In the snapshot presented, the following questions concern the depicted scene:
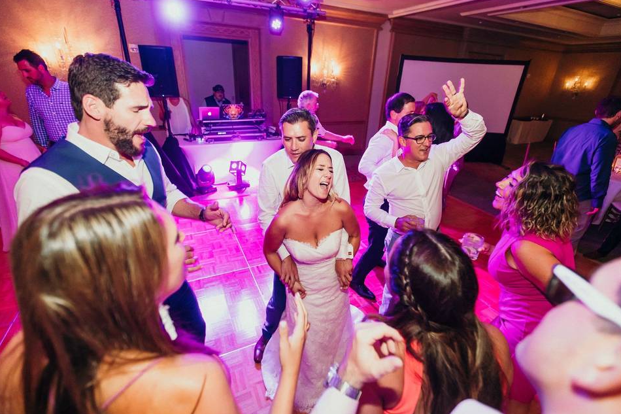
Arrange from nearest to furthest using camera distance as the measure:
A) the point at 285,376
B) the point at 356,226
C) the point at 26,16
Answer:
the point at 285,376, the point at 356,226, the point at 26,16

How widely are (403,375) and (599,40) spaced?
47.6ft

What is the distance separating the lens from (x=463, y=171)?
7.64 m

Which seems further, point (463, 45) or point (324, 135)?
point (463, 45)

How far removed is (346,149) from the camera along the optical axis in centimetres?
819

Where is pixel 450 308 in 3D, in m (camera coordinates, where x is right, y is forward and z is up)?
(0.45, 0.92, -0.33)

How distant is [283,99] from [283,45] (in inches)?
49.4

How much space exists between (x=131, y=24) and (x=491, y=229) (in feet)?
24.2

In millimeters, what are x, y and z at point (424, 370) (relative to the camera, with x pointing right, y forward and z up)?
(370, 922, -530)

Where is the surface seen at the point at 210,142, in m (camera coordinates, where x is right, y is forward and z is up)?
(-1.92, 5.46, 1.23)

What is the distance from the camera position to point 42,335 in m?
0.65

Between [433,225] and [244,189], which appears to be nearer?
[433,225]

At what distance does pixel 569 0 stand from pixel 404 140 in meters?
5.64

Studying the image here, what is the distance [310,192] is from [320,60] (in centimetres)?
629

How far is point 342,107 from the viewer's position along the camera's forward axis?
7.81 metres

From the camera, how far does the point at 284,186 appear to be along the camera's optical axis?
7.22ft

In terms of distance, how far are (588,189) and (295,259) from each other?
3.55 m

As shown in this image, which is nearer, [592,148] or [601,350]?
[601,350]

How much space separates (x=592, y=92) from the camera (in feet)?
36.1

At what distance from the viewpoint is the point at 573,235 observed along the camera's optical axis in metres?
3.35

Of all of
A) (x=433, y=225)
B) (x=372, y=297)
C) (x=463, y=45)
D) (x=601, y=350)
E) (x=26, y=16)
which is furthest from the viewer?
(x=463, y=45)

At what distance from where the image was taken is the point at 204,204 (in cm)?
504

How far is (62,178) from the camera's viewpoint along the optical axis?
53.4 inches
